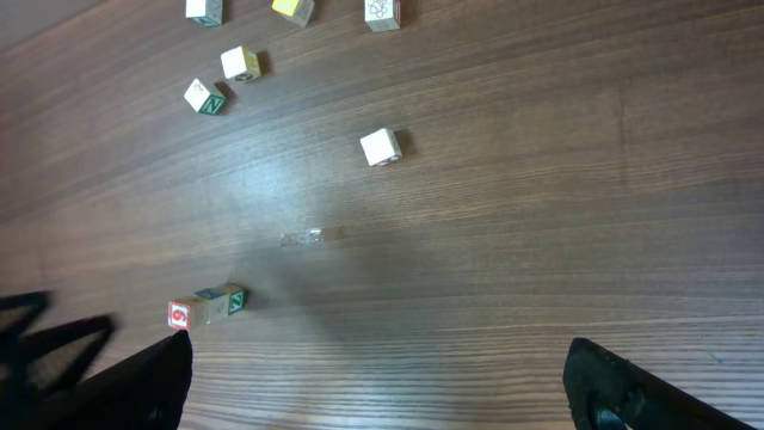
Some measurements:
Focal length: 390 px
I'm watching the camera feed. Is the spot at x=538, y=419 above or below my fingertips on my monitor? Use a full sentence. The spot at x=538, y=419 appears below the fingertips in the image.
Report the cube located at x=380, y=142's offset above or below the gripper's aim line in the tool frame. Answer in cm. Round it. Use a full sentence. For the arm to point straight at the cube located at x=380, y=142, its up/down shift in the gripper frame is 3 cm down.
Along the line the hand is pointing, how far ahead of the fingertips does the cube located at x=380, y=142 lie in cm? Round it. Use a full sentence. The cube located at x=380, y=142 lies ahead of the gripper tips, along the gripper axis, by 33 cm.
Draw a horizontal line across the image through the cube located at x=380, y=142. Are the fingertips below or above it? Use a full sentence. In the image, the fingertips are below the cube located at x=380, y=142.
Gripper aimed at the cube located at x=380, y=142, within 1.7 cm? no
